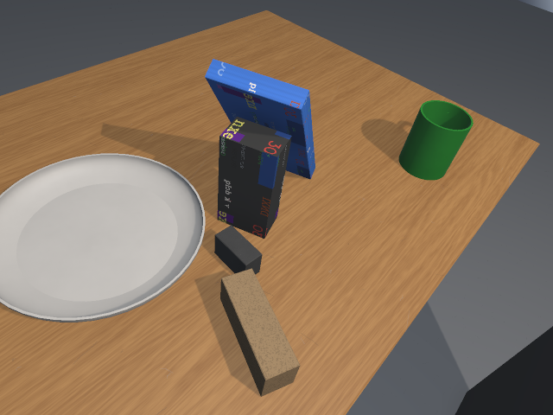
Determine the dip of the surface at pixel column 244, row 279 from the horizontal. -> roughly 0°
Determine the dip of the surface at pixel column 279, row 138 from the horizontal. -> roughly 0°
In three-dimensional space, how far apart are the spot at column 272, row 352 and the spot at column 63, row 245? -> roughly 280 millimeters
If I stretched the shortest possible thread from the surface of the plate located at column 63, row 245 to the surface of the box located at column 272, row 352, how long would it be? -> roughly 44 millimeters
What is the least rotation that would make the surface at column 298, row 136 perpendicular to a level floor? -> roughly 35°
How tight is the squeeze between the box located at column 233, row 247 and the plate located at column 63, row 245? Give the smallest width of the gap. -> roughly 14 millimeters
